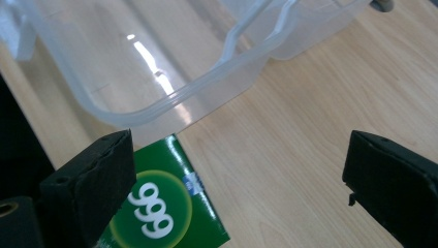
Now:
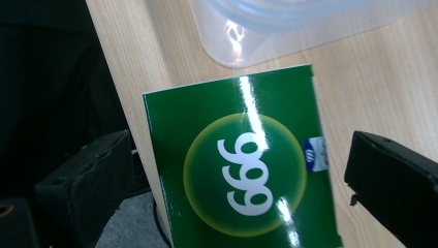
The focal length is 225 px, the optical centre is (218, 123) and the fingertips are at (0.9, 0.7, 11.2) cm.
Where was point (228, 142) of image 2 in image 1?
[134, 193]
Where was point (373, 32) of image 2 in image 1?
[240, 96]
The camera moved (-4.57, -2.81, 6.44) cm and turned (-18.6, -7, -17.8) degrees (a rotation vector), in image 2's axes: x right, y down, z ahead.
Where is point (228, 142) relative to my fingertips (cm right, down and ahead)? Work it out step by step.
Match in image 1: (134, 193)
Lens distortion: small
Corrected for the turn = (134, 193) rotated by (18.6, 7, 17.8) degrees = (161, 95)
Shift in x = 161 − 228 = -67 px
Pixels from centre = 161 − 218 = -57 px
Depth = (focal length × move right − pixels from centre × move ahead) / shift = (225 × (-4.57) − (-57) × 6.44) / (-67) = (-1028.25 − (-367.08)) / (-67) = -661.17 / (-67) = 9.9 cm
Right of the camera = (x − centre x) × depth / focal length = (228 − 218) × 9.9 / 225 = 0.4 cm
Down from the camera = (y − centre y) × depth / focal length = (142 − 123) × 9.9 / 225 = 0.8 cm
From the fingertips = (right, down, depth) − fingertips = (0.4, 0.8, 9.9) − (0.9, 0.7, 11.2) = (-0.5, 0.1, -1.3) cm
Between the fingers? yes
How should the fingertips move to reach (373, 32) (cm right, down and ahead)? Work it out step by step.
Match in image 1: (240, 96)
Lens distortion: small
Corrected for the turn = (240, 96) rotated by (18.6, 7, 17.8) degrees = (292, 30)
Shift in x = 292 − 373 = -81 px
Pixels from centre = 292 − 218 = 74 px
Depth = (focal length × move right − pixels from centre × move ahead) / shift = (225 × (-4.57) − 74 × 6.44) / (-81) = (-1028.25 − 476.56) / (-81) = -1504.81 / (-81) = 18.6 cm
Right of the camera = (x − centre x) × depth / focal length = (373 − 218) × 18.6 / 225 = 12.8 cm
Down from the camera = (y − centre y) × depth / focal length = (32 − 123) × 18.6 / 225 = -7.5 cm
From the fingertips = (right, down, depth) − fingertips = (12.8, -7.5, 18.6) − (0.9, 0.7, 11.2) = (11.9, -8.2, 7.4) cm
Between the fingers? no
